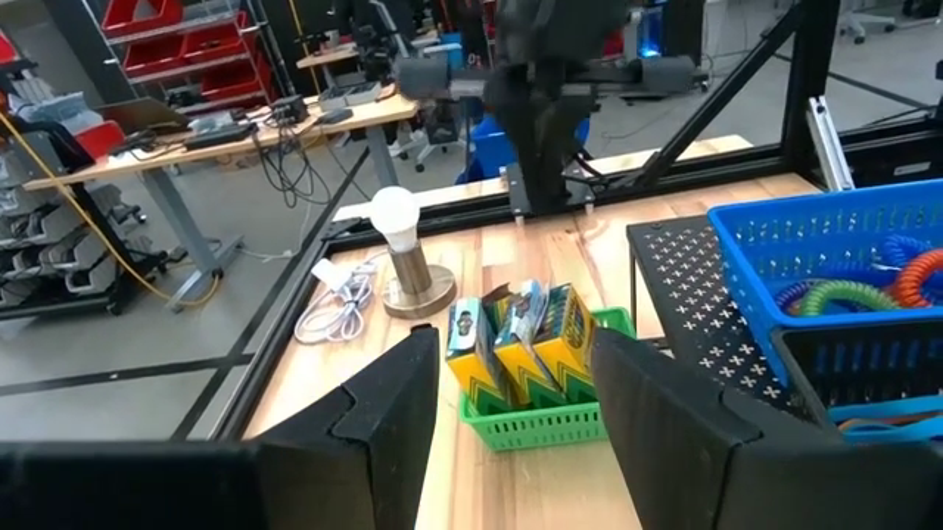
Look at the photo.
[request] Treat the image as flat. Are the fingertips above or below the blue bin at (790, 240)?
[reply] The fingertips appear below the blue bin at (790, 240) in the image.
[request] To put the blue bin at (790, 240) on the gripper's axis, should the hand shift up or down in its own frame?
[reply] Move down.
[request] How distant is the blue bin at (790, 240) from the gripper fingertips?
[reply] That's about 0.299 m.
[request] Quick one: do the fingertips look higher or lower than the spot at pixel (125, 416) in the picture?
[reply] The fingertips are higher in the picture.
